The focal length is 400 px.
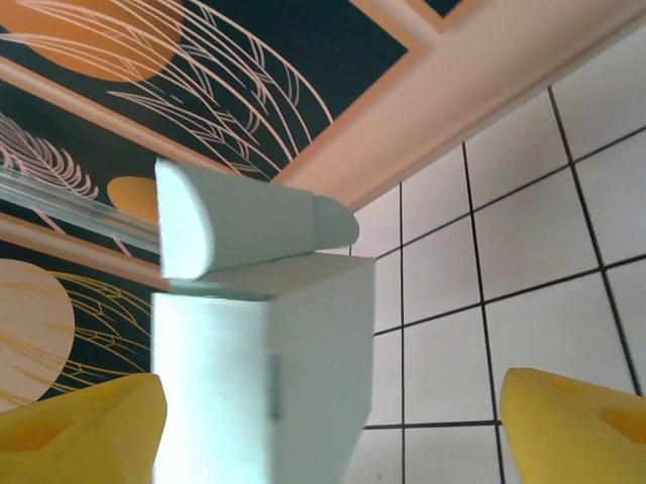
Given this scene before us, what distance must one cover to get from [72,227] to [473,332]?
27.59 inches

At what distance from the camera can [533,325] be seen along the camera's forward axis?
0.314 metres

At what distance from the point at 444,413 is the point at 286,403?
0.277 meters

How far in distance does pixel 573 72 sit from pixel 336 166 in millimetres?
299

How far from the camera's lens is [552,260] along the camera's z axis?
32.0cm

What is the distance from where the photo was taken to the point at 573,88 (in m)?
0.361

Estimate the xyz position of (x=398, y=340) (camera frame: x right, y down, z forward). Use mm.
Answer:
(82, 102, 431)

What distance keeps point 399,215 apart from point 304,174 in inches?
6.53

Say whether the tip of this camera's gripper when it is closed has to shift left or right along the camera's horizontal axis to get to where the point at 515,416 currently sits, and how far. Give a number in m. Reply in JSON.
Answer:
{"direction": "right", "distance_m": 0.040}

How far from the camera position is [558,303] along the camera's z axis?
0.304m

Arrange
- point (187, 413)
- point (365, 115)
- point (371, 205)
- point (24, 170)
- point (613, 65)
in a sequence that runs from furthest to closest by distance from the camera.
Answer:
point (24, 170) > point (371, 205) > point (365, 115) > point (613, 65) > point (187, 413)

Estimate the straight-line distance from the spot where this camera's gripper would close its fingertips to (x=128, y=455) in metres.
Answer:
0.044

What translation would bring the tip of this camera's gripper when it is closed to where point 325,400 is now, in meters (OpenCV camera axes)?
(-0.001, 0.024, 0.057)

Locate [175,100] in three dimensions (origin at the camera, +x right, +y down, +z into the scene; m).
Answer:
(-0.185, -0.183, 0.497)

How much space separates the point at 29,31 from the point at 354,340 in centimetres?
50.7

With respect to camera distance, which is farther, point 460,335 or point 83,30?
point 83,30

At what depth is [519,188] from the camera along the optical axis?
0.373m

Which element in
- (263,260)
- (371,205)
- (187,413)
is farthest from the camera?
(371,205)

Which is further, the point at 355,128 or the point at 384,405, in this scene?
the point at 355,128

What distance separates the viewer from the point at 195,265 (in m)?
0.124

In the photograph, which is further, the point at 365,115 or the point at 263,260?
the point at 365,115

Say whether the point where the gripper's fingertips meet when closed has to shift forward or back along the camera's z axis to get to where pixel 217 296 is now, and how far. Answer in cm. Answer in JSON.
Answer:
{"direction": "forward", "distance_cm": 2.6}

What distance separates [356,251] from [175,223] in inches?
17.52

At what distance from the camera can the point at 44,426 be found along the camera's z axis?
0.071 m

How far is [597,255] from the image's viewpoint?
29.4 centimetres

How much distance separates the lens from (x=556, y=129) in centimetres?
36.1

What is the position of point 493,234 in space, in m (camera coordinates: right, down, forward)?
(0.162, -0.011, 0.378)
